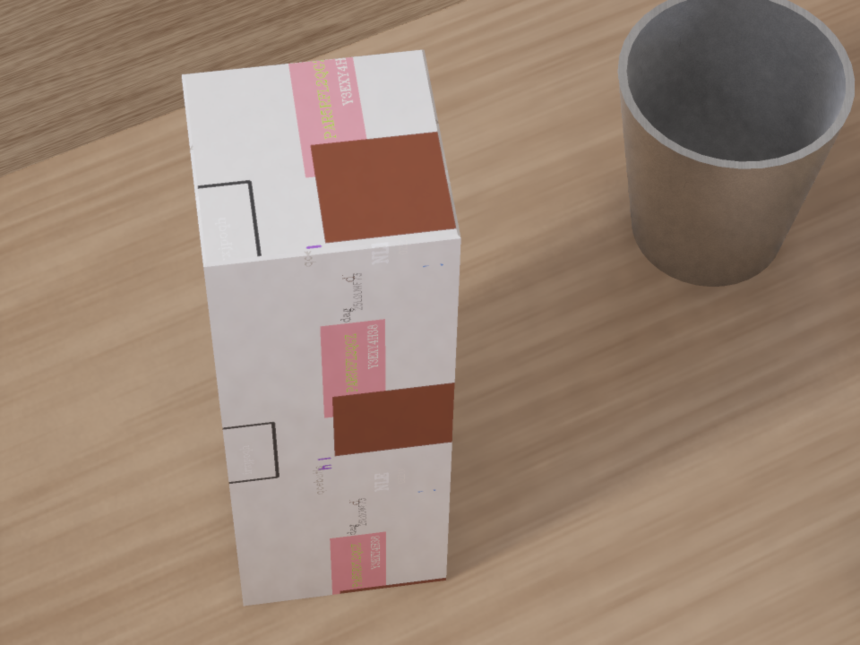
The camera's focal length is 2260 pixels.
Judging from the image, how far is the cup at [726, 110] from the box at [330, 317]?
Answer: Roughly 25.9 cm.
Who's farther from the camera here, the box at [330, 317] or the spot at pixel [814, 68]?
Answer: The spot at pixel [814, 68], I'd say.
From the viewpoint of this shot, is the cup at [726, 110] under 60 cm away?
Answer: no
Could you check which is nearer to the camera, the spot at pixel [484, 328] or the spot at pixel [61, 139]?
Answer: I'd say the spot at pixel [484, 328].
Can you tell how far the spot at pixel [725, 226] is from the camera?
Answer: Depth: 76.5 cm.
What's the range from the camera to the spot at pixel [676, 382]?
Answer: Roughly 78.3 cm from the viewpoint.
